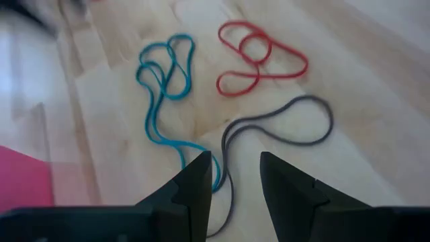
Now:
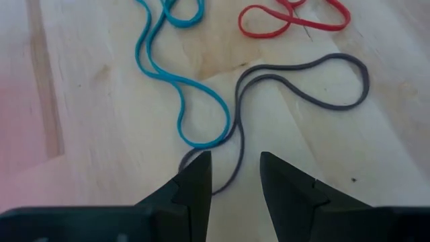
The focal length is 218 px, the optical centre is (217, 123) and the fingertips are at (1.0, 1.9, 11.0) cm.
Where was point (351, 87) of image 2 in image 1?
[319, 122]
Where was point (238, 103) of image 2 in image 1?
[225, 155]
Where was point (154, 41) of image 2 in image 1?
[157, 114]
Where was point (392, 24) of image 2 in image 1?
[347, 59]
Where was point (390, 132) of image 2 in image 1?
[360, 158]
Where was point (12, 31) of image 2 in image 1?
[64, 126]
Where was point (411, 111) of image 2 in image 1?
[376, 136]
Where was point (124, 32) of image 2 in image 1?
[136, 112]
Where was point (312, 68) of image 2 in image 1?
[283, 112]
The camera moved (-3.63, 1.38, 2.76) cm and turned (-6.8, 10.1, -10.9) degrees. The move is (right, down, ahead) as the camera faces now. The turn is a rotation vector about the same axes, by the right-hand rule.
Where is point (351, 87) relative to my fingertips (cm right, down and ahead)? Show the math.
In image 1: (319, 122)
Lens distortion: small
Without the rotation = (319, 122) rotated by (6.8, -10.1, 10.9) degrees = (277, 112)
Disparity in x = 277 - 351 = -74 px
Pixels from centre = 277 - 217 = 60 px
Depth = (focal length * move right - pixels from centre * move ahead) / disparity = (218 * (-3.63) - 60 * 2.76) / (-74) = (-791.34 - 165.6) / (-74) = -956.94 / (-74) = 12.9 cm
Right of the camera = (x - centre x) * depth / focal length = (351 - 217) * 12.9 / 218 = 7.9 cm
Down from the camera = (y - centre y) * depth / focal length = (87 - 123) * 12.9 / 218 = -2.1 cm
From the fingertips = (right, down, depth) - fingertips = (7.9, -2.1, 12.9) - (1.0, 1.9, 11.0) = (6.9, -4.0, 1.9) cm
Between the fingers? no
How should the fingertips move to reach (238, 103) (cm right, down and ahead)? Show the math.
In image 1: (225, 155)
Lens distortion: small
Without the rotation = (225, 155) rotated by (6.8, -10.1, 10.9) degrees = (183, 126)
Disparity in x = 183 - 238 = -55 px
Pixels from centre = 183 - 217 = -34 px
Depth = (focal length * move right - pixels from centre * move ahead) / disparity = (218 * (-3.63) - (-34) * 2.76) / (-55) = (-791.34 - (-93.84)) / (-55) = -697.5 / (-55) = 12.7 cm
Right of the camera = (x - centre x) * depth / focal length = (238 - 217) * 12.7 / 218 = 1.2 cm
Down from the camera = (y - centre y) * depth / focal length = (103 - 123) * 12.7 / 218 = -1.2 cm
From the fingertips = (right, down, depth) - fingertips = (1.2, -1.2, 12.7) - (1.0, 1.9, 11.0) = (0.2, -3.1, 1.7) cm
Between the fingers? no
